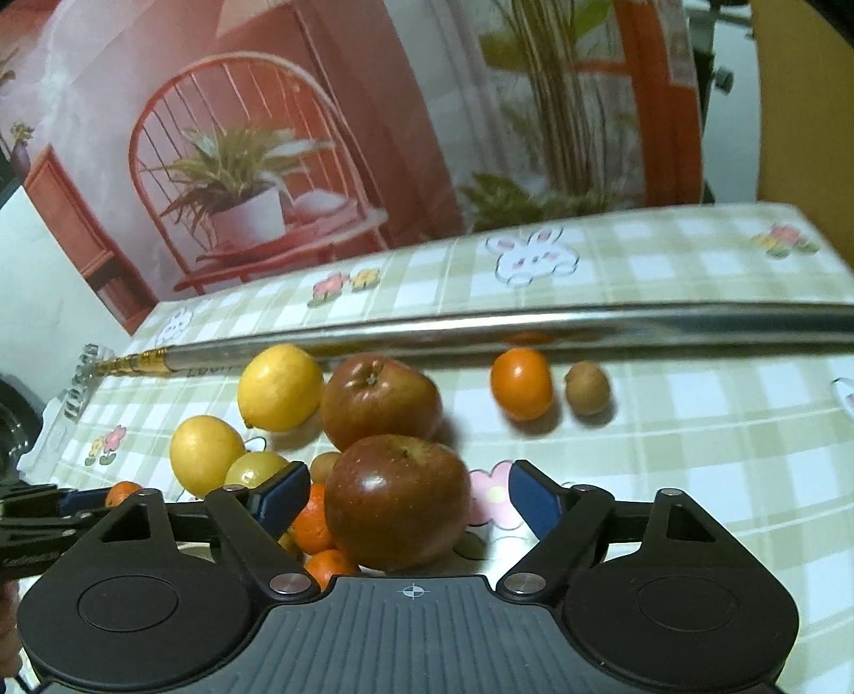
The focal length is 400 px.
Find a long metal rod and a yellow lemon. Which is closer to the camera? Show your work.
Long metal rod: at (725, 324), depth: about 18.2 cm
Yellow lemon: at (280, 386), depth: about 24.7 cm
Comparison: 18.2 < 24.7
Closer to the camera: long metal rod
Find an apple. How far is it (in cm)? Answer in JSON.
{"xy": [398, 495], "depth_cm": 14.7}
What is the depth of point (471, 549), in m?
0.182
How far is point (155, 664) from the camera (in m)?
0.033
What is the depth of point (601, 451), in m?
0.190
